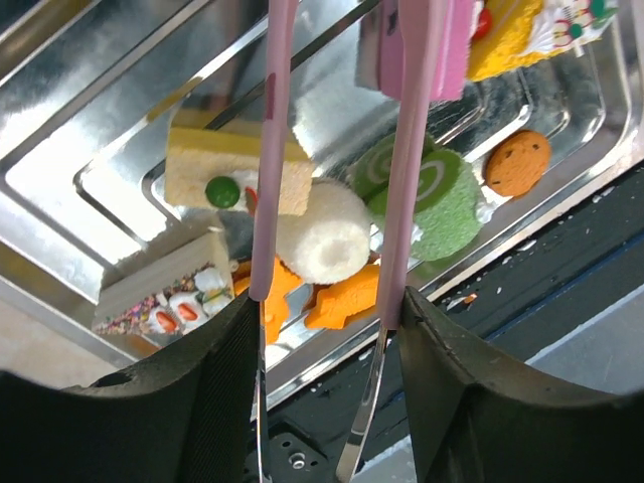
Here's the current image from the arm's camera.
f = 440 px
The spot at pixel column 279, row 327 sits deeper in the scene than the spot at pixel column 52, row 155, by 7 centimetres.
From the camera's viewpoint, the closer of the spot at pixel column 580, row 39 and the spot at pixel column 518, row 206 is the spot at pixel column 580, row 39.
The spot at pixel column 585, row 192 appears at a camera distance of 30 centimetres.
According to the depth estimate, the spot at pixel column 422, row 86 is 13 centimetres from the camera.
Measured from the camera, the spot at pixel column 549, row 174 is 28 centimetres away.
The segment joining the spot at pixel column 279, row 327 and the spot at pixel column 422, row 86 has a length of 18 centimetres.
